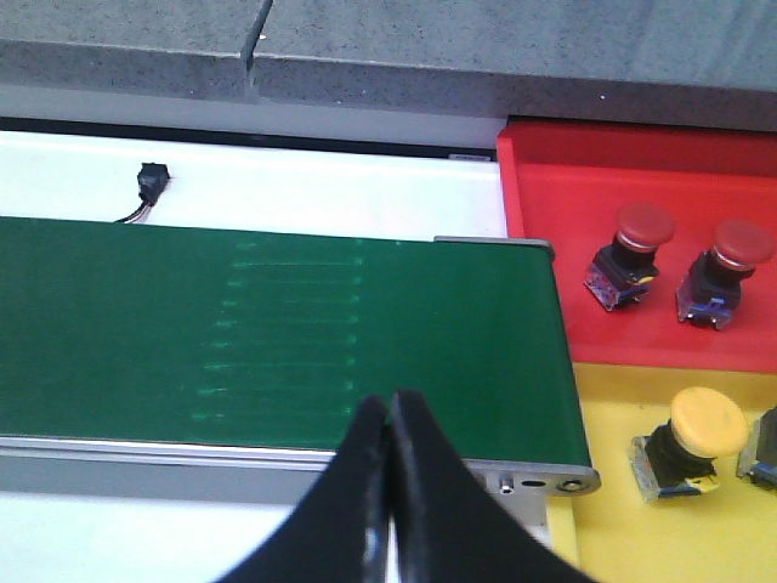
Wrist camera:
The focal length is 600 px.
To get the green conveyor belt @ (143, 333) over to the yellow button @ (708, 422), would it have to go right or left in the image?
=> right
If we want the gripper closer to the red button @ (746, 243), do we nudge it right or left?
=> right
If the robot picked up the green conveyor belt @ (143, 333), which way would it have to carry it in the image to reach the red button @ (746, 243), down or up?
=> up
Image question: is the green conveyor belt @ (143, 333) up or down from the yellow button @ (708, 422)?
=> up
